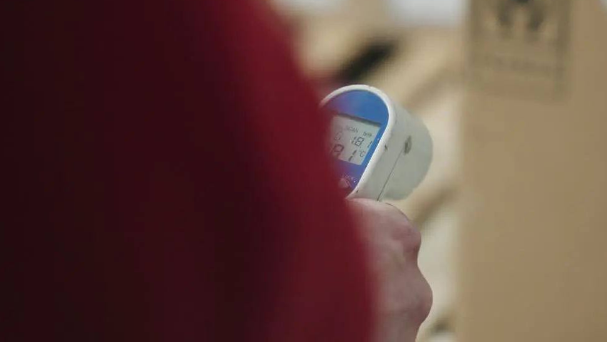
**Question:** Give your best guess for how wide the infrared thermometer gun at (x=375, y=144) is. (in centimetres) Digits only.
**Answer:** 5.6

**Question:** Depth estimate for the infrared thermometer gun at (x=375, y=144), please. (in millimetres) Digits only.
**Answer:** 985

